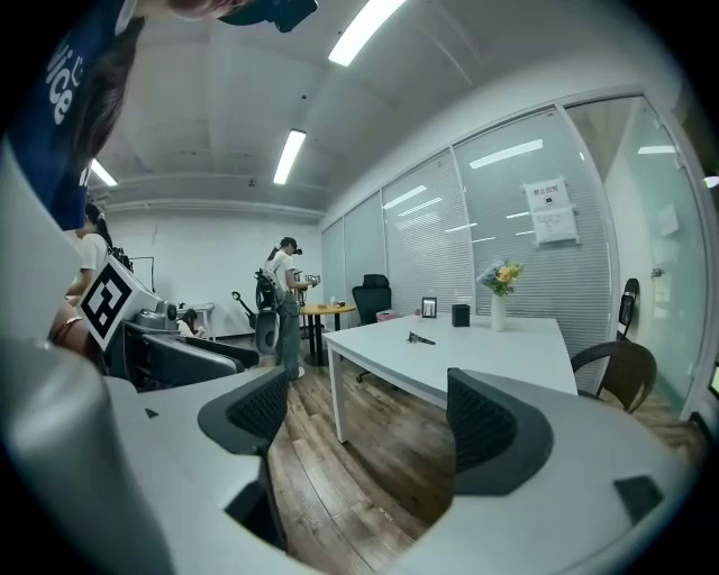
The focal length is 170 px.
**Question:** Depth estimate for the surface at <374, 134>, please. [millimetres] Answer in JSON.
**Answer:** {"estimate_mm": 2210}

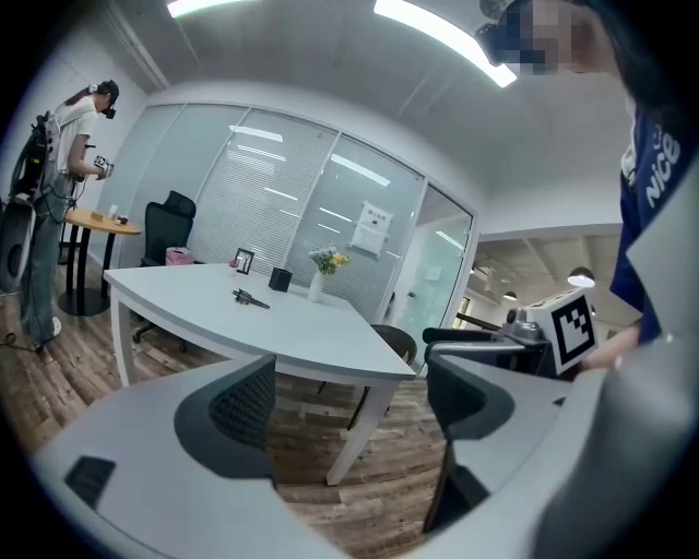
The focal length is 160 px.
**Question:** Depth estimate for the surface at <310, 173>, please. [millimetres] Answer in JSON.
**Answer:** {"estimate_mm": 1415}

